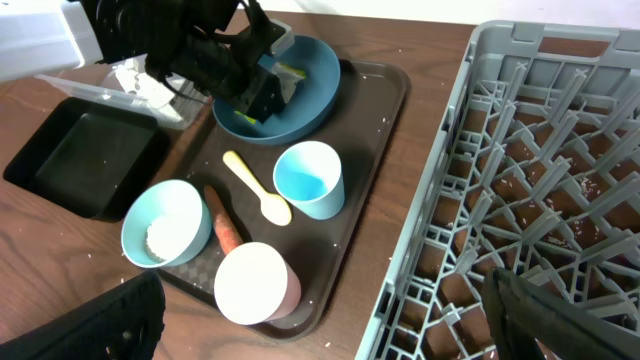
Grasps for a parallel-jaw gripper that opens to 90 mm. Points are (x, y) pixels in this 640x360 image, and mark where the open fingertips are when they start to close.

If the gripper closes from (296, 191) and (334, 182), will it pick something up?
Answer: No

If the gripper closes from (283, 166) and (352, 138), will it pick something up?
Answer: No

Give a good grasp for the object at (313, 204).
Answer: [[284, 206], [348, 168]]

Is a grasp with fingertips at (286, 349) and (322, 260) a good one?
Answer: No

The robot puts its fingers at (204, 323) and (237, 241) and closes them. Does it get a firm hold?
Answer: No

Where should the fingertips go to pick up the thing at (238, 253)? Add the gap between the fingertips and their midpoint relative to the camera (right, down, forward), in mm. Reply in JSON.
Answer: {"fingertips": [[243, 330], [278, 245]], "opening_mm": 90, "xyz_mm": [-57, 112, 337]}

